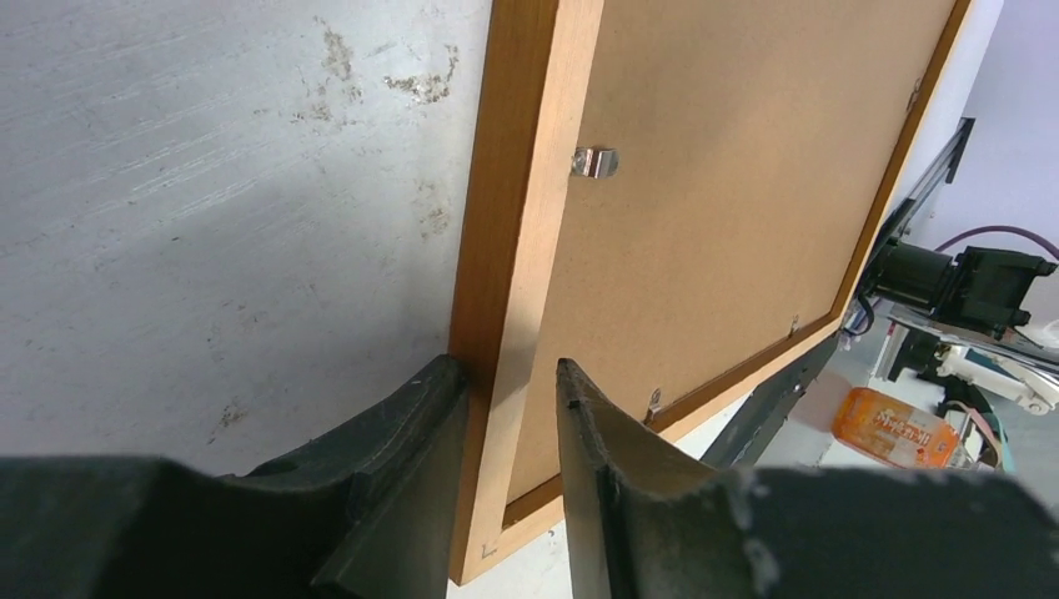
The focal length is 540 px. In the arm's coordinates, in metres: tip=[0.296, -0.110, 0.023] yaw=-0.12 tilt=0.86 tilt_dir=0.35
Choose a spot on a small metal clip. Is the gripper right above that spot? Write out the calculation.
Small metal clip: pixel (593, 165)
Going straight down, the gripper lands at: (507, 367)
Gap right in the image ≈ 0.039 m
Gap up in the image ≈ 0.048 m
Image right, in the arm's axes = (cos(yaw), sin(yaw)) = (cos(-0.12), sin(-0.12)) = (0.993, -0.120)
Image up, in the arm's axes = (-sin(yaw), cos(yaw)) = (0.120, 0.993)
Move = gap right × image right + gap up × image up = 0.039 × (0.993, -0.120) + 0.048 × (0.120, 0.993) = (0.044, 0.043) m
New position = tip + move = (0.296, -0.110) + (0.044, 0.043) = (0.340, -0.067) m
Distance to move = √(0.044² + 0.043²) = 0.062 m
Lined up (within 0.02 m)? 0.062 ≥ 0.02, so no
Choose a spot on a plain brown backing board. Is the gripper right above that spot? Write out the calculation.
Plain brown backing board: pixel (748, 100)
Going straight down, the gripper lands at: (507, 367)
Gap right in the image ≈ 0.145 m
Gap up in the image ≈ 0.052 m
Image right, in the arm's axes = (cos(yaw), sin(yaw)) = (cos(-0.12), sin(-0.12)) = (0.993, -0.120)
Image up, in the arm's axes = (-sin(yaw), cos(yaw)) = (0.120, 0.993)
Move = gap right × image right + gap up × image up = 0.145 × (0.993, -0.120) + 0.052 × (0.120, 0.993) = (0.150, 0.034) m
New position = tip + move = (0.296, -0.110) + (0.150, 0.034) = (0.446, -0.076) m
Distance to move = √(0.150² + 0.034²) = 0.154 m
Lined up (within 0.02 m)? 0.154 ≥ 0.02, so no
